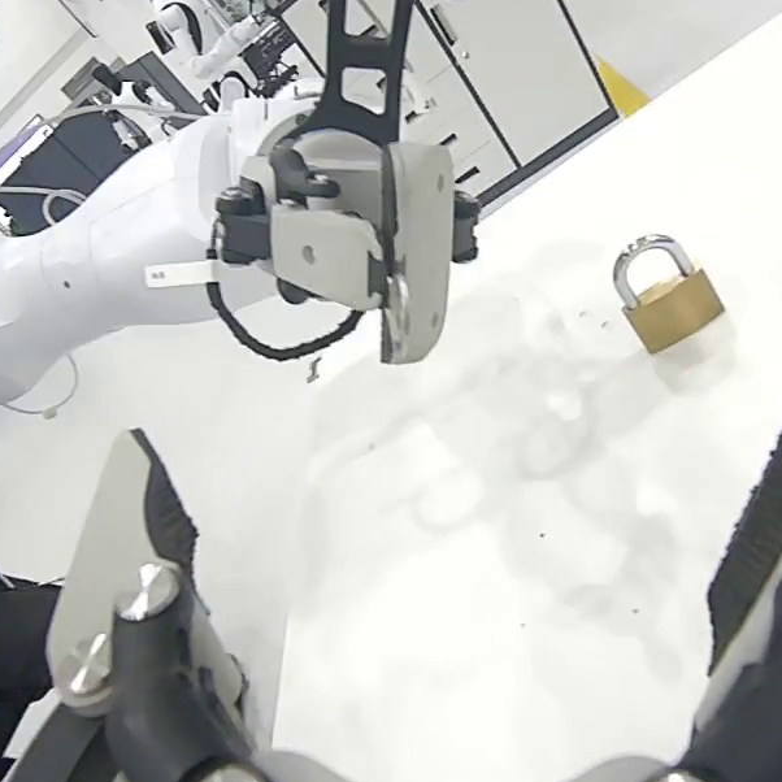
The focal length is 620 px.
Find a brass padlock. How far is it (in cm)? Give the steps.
Position in the image: (676, 312)
Endpoints: (624, 312), (698, 267)
Apparent size = sqrt((698 - 624)**2 + (312 - 267)**2) = 87 px
Real size ~ 4.3 cm
Depth = focal length * real size / apparent size = 620 * 4.3 / 87 = 30.6 cm
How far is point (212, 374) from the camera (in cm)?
301.7
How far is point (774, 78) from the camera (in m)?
0.437
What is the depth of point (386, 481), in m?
0.420
